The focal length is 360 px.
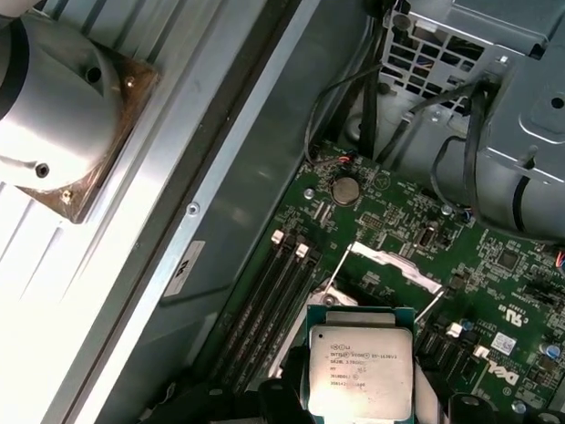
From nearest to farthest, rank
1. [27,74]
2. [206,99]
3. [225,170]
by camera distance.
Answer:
[225,170], [27,74], [206,99]

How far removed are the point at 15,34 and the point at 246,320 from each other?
0.250 metres

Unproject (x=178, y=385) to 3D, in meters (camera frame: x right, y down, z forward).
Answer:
(-0.079, 0.131, 0.267)

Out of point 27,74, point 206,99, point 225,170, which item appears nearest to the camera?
point 225,170

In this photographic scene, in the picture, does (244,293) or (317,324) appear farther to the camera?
(244,293)

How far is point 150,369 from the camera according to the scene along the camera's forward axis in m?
0.213

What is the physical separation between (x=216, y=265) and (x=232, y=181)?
65 mm

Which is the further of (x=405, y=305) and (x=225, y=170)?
(x=405, y=305)

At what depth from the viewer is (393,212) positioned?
26.7cm

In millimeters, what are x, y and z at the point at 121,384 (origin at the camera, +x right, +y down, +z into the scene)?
(-84, 90, 183)

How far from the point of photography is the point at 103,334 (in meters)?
0.132

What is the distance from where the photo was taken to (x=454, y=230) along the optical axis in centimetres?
25.9

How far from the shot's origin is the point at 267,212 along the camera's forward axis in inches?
10.71

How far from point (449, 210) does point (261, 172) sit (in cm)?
14.2

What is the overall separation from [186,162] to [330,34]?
0.123 meters

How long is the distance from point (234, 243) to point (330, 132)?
0.126 m

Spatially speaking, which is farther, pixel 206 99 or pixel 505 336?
pixel 206 99

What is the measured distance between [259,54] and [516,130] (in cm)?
13.7

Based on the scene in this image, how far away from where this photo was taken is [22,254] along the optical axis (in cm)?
33.2

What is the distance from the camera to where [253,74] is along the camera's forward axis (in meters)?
0.134

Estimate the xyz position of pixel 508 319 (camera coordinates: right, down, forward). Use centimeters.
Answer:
(15.6, 7.4, 24.6)

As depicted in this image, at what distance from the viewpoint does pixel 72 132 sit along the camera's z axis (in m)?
0.289

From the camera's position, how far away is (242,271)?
0.280 m
